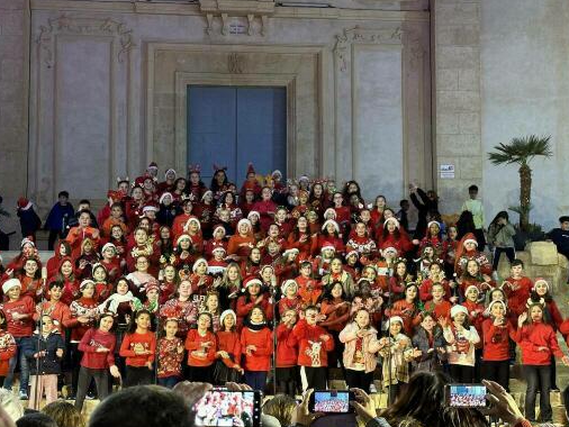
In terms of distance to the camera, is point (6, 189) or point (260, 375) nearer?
point (260, 375)

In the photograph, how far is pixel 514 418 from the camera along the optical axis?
327cm

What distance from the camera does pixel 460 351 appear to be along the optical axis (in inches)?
485

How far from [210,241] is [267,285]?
2284mm

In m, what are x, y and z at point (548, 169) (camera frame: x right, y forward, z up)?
(6.26, 21.77, 1.06)

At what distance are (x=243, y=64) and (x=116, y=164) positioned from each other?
12.5 ft

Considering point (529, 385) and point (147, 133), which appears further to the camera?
point (147, 133)

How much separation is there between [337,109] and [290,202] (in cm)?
449

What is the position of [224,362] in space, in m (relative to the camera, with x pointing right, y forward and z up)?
(-0.80, 12.19, -1.97)

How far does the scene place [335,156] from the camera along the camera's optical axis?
2162cm

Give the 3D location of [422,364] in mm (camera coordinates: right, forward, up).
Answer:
(1833, 12203, -2013)

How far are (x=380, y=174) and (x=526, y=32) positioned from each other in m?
4.92

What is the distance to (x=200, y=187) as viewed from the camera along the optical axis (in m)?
18.2

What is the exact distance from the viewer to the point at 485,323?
40.9 ft

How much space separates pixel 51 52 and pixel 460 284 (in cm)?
1139

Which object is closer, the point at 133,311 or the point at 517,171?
the point at 133,311

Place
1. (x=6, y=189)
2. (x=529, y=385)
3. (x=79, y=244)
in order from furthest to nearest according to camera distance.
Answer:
(x=6, y=189) > (x=79, y=244) > (x=529, y=385)

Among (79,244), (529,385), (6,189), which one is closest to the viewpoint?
(529,385)

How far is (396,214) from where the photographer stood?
765 inches

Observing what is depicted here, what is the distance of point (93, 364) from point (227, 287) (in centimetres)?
273

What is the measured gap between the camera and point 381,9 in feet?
71.7

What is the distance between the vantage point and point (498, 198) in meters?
21.6

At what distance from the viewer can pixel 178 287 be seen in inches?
533
